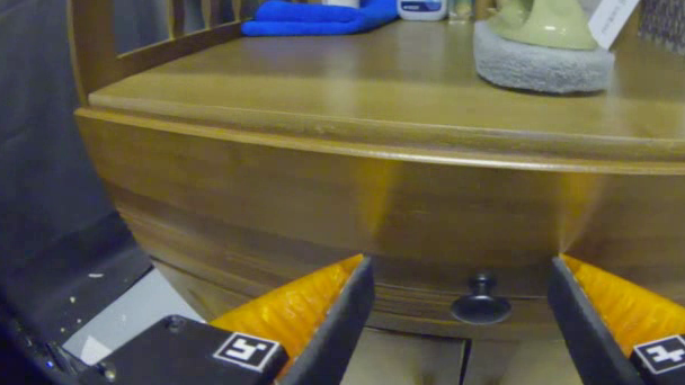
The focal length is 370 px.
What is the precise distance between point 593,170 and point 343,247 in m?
0.109

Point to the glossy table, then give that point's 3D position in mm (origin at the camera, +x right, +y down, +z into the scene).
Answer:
(367,92), at (10, -51, 161)

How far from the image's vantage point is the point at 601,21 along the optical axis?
0.702ft

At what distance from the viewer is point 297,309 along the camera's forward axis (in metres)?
0.118

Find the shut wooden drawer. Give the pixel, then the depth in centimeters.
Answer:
[457,215], 13.2 centimeters

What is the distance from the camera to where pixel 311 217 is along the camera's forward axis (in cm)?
16.0

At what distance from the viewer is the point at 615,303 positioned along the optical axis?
9.1cm

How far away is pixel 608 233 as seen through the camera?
0.379 feet

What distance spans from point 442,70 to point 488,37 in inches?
1.34

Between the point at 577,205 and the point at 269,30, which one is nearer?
the point at 577,205

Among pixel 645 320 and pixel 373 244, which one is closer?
pixel 645 320

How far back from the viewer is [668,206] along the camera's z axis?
99mm

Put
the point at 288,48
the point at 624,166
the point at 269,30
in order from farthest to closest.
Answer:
the point at 269,30, the point at 288,48, the point at 624,166

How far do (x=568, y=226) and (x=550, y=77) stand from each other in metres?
0.079

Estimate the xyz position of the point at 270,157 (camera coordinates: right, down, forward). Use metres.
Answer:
(-0.029, -0.015, 0.147)

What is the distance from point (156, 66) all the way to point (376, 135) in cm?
23.2

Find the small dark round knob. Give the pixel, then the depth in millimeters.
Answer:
[481,300], 143 millimeters

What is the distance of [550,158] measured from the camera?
11.1 centimetres

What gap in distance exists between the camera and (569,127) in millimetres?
112

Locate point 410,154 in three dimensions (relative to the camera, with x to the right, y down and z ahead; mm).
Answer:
(23, -15, 125)
